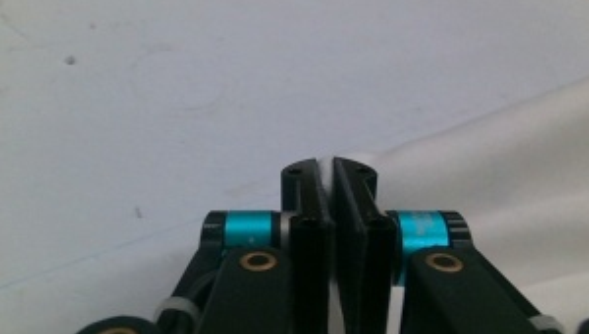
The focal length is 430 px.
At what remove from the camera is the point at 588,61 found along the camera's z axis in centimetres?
37.3

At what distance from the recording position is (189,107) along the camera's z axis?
216 mm

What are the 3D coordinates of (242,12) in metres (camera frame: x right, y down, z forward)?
(-0.035, -0.102, 0.288)

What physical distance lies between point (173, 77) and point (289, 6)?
4.70 inches

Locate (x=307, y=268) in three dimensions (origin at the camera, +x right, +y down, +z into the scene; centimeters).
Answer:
(0.3, 2.0, 8.5)

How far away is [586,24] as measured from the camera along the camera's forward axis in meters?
0.432

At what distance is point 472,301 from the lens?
6.3cm

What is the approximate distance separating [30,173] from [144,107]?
0.061 metres

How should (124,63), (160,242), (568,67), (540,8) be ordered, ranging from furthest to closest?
(540,8), (568,67), (124,63), (160,242)

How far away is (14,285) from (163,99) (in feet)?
0.361

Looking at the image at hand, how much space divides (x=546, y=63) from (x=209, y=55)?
0.272 metres

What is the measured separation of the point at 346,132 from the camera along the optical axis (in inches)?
9.13

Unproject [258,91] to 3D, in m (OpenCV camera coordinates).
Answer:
(-0.020, -0.041, 0.237)

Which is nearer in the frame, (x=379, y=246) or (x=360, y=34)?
(x=379, y=246)

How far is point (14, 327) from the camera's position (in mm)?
130

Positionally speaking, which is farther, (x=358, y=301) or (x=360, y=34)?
(x=360, y=34)

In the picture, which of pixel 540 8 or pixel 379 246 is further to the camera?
pixel 540 8

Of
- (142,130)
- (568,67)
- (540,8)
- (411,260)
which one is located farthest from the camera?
(540,8)

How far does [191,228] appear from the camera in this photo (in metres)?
0.169

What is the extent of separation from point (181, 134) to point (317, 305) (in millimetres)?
137

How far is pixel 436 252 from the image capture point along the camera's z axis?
0.250 feet

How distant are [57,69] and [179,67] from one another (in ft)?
0.196

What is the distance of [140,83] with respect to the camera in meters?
0.219
